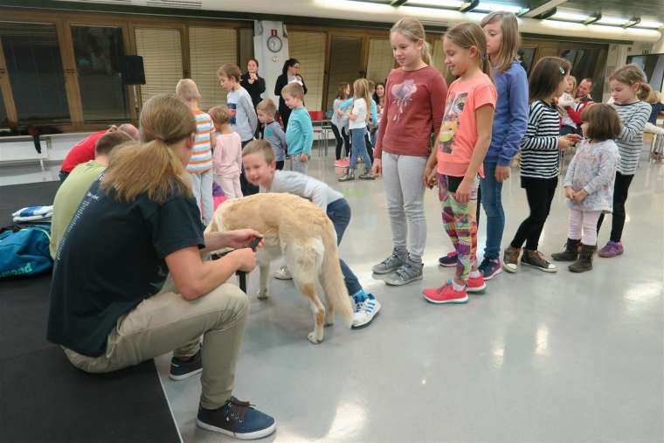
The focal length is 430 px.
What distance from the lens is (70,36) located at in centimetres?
805

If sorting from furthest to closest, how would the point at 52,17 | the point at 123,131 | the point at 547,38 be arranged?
the point at 547,38
the point at 52,17
the point at 123,131

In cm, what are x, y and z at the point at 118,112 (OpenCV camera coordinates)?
(-442, -226, 892)

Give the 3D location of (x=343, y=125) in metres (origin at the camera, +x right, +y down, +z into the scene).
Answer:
(0.23, -1.83, 8.22)

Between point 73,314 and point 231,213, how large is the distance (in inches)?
39.9

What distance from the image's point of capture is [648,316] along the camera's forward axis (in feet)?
8.95

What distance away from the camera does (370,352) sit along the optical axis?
2.33 meters

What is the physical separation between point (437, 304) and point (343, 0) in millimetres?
8341

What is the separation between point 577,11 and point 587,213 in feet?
35.8

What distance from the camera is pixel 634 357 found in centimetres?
230

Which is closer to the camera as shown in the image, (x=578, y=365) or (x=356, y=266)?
(x=578, y=365)

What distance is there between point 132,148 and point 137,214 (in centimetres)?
24

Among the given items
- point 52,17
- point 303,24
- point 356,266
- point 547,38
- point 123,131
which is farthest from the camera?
point 547,38

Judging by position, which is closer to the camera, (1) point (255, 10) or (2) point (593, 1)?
(1) point (255, 10)

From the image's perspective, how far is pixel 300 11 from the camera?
9109 millimetres

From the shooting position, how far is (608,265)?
351cm

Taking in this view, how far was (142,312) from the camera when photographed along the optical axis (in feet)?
4.94

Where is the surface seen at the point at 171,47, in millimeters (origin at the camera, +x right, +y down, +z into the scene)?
(-3341, -3623, 8977)

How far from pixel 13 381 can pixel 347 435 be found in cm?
130

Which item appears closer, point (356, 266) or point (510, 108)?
point (510, 108)

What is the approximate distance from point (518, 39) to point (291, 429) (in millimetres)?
2660

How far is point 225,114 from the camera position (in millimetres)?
4195

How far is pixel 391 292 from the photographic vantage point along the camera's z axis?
3.05 m
